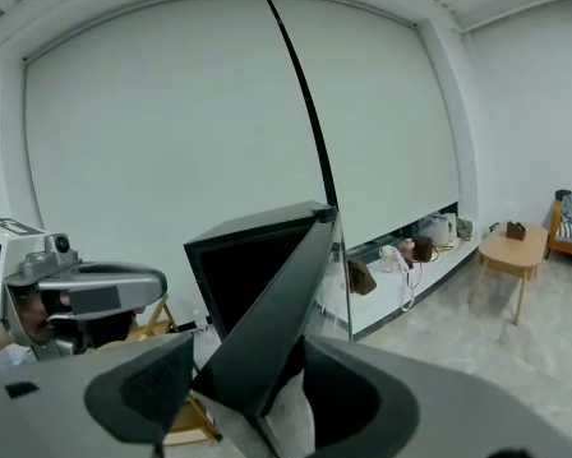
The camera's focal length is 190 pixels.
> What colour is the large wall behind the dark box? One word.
White
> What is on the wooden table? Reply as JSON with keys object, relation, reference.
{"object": "small brown item", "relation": "on", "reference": "wooden table"}
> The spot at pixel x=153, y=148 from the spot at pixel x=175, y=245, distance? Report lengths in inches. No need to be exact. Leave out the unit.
21
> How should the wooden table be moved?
Clear its top, then lift both ends.
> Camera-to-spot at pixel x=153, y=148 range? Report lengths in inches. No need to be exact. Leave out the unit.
33
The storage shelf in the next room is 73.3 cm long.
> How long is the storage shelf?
The storage shelf is 73.3 cm long.
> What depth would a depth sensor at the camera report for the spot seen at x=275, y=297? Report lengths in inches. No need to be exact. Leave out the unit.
5
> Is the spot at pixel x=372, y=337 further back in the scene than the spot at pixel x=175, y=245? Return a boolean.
True
